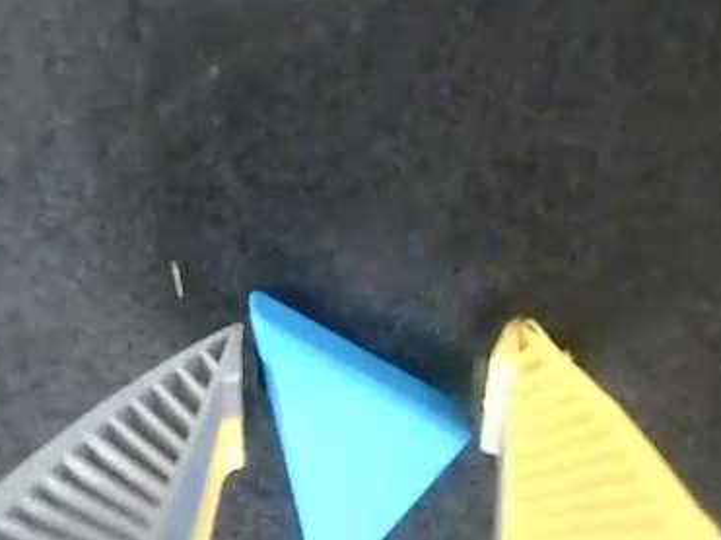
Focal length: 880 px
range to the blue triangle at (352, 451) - 11 cm
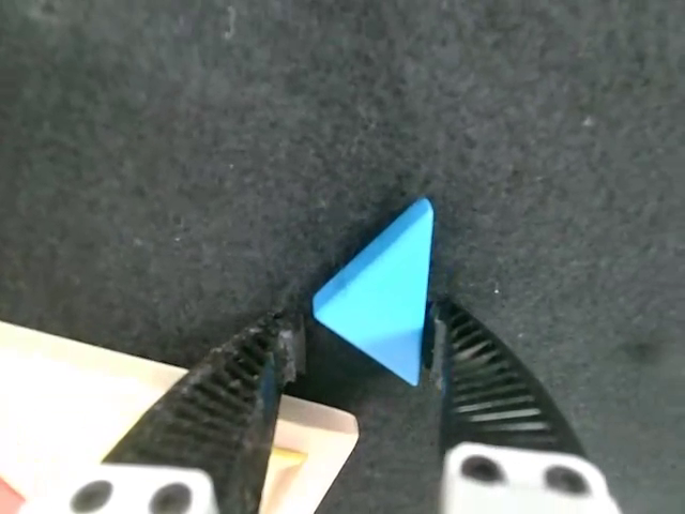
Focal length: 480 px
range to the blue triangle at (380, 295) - 12 cm
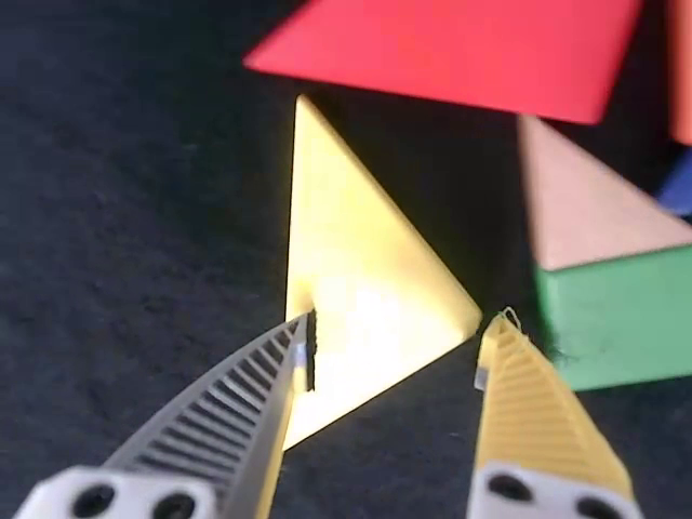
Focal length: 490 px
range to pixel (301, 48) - 10 cm
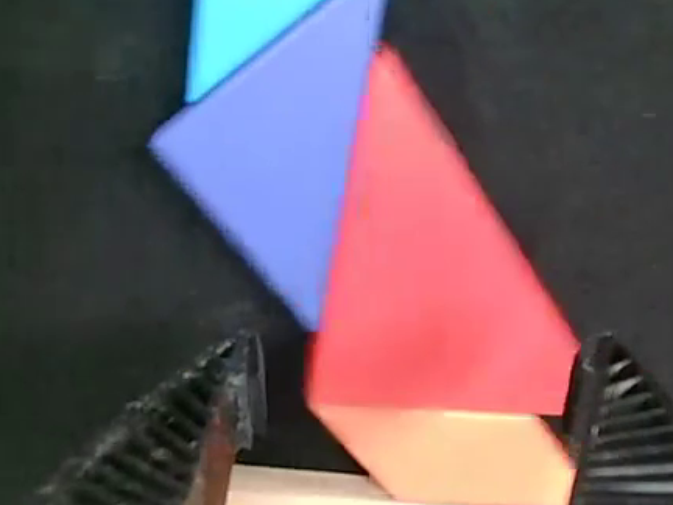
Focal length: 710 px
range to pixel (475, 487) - 17 cm
